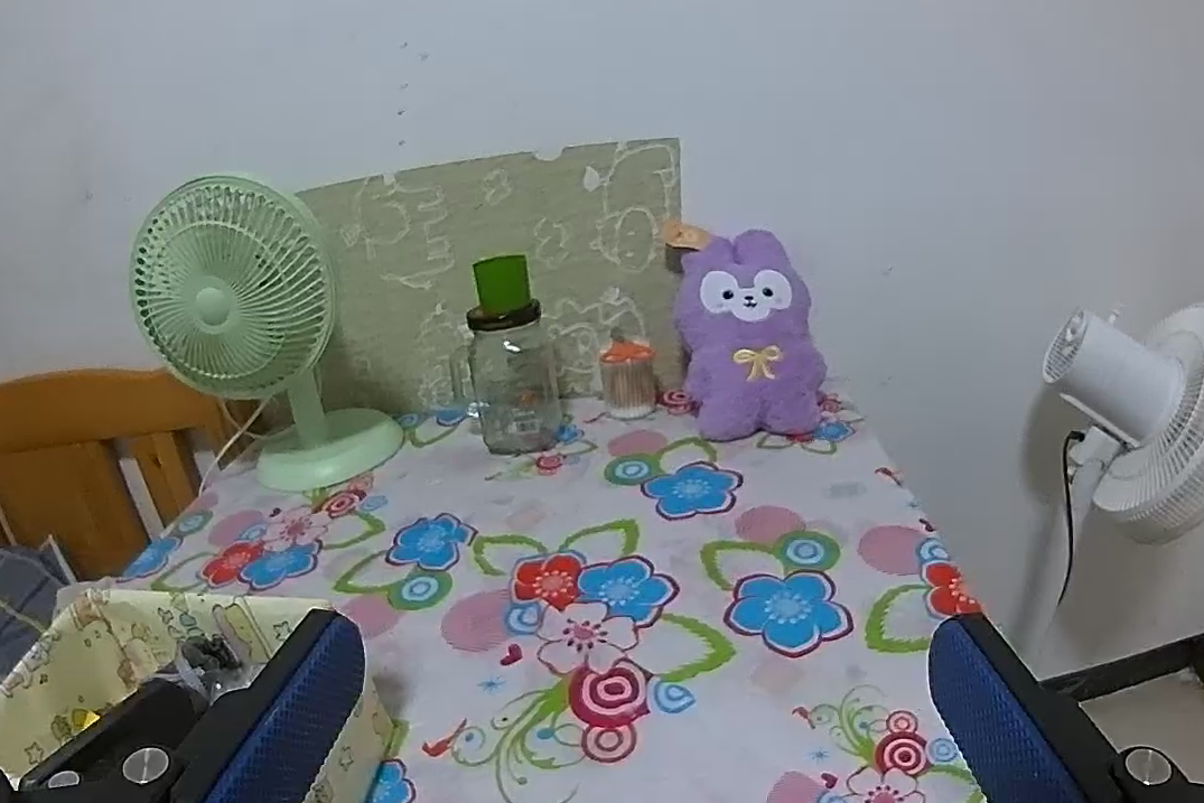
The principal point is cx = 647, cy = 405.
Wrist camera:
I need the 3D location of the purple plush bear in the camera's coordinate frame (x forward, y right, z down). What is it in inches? (26.0, 3.9, -4.5)
